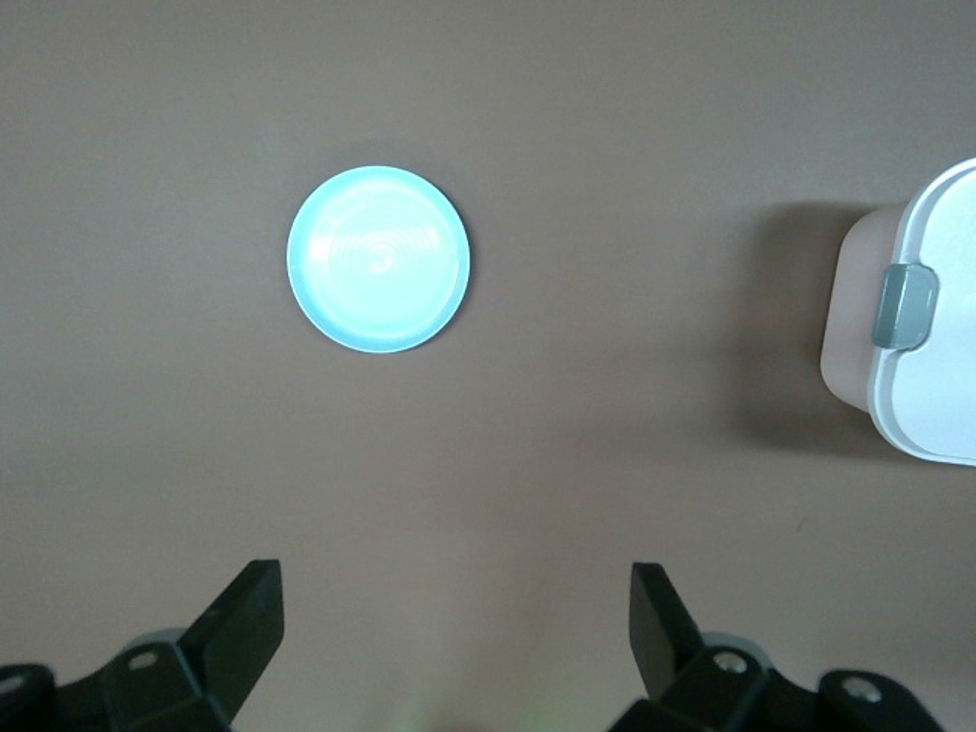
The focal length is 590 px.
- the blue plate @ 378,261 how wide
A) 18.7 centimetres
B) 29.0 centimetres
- A
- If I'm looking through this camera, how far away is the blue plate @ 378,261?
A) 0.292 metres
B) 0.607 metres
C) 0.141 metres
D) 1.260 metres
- B
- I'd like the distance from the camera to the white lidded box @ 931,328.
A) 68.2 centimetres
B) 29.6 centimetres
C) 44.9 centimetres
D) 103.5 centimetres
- C
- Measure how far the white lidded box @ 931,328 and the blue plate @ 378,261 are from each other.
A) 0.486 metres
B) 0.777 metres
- A
